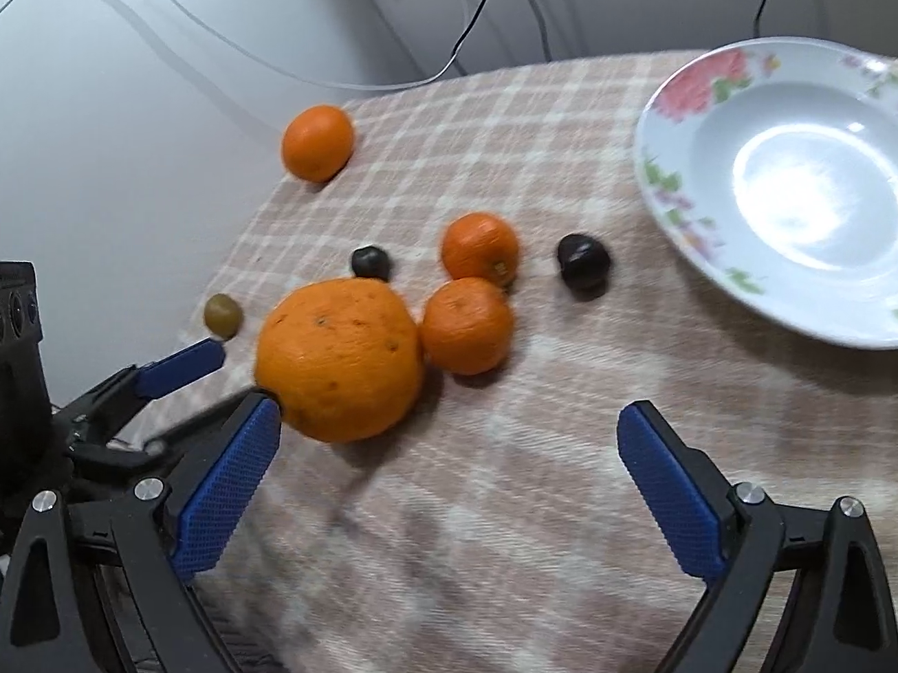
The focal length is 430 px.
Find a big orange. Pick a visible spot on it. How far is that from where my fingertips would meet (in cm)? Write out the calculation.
Where the fingertips would meet: at (449, 400), depth ≈ 12.9 cm
Big orange: at (340, 352), depth ≈ 15.2 cm
Ahead = object depth − fingertip depth = 15.2 − 12.9 = 2.3 cm
Right of the fingertips ≈ -4.0 cm
Down from the fingertips ≈ -1.1 cm
Distance = √(ahead² + right² + down²) = √(2.3² + (-4.0)² + (-1.1)²) = 4.7 cm
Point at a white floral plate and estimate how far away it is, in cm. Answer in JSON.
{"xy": [794, 207], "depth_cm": 13.5}
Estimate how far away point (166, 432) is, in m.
0.111
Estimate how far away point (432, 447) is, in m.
0.167
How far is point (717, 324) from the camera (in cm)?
13.6
